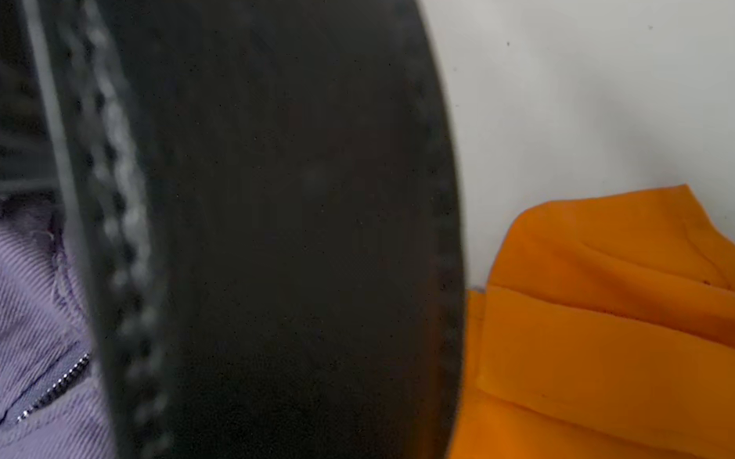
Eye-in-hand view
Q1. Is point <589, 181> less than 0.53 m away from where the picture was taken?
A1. Yes

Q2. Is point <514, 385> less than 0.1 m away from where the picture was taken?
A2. No

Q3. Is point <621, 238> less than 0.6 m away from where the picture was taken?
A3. Yes

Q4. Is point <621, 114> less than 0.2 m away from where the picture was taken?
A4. No

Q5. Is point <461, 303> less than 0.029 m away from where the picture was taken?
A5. No

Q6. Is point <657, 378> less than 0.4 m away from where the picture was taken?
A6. Yes

